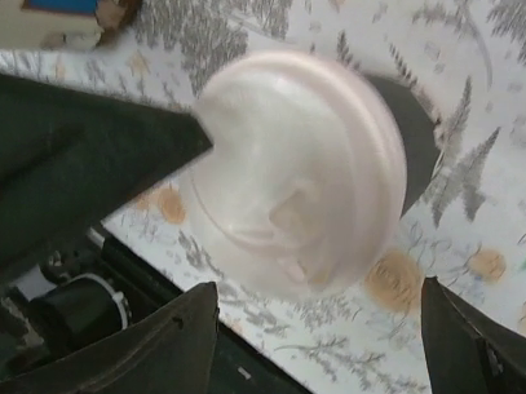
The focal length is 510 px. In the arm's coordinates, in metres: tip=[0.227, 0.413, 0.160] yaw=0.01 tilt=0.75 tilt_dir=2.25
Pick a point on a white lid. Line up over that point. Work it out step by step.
White lid: at (295, 195)
Spot straight below the gripper: (356, 268)
Offset right in the picture ≈ -0.022 m
Offset up in the picture ≈ 0.023 m
Picture right, in the arm's axes = (cos(yaw), sin(yaw)) = (cos(0.01), sin(0.01)) = (1.000, 0.010)
Picture up, in the arm's axes = (-sin(yaw), cos(yaw)) = (-0.010, 1.000)
Move = offset right · picture right + offset up · picture up = -0.022 · (1.000, 0.010) + 0.023 · (-0.010, 1.000) = (-0.022, 0.023) m
New position = tip + move = (0.227, 0.413) + (-0.022, 0.023) = (0.205, 0.436) m
Distance to move = √((-0.022)² + 0.023²) = 0.032 m
Already lined up (within 0.02 m)? 0.032 ≥ 0.02, so no
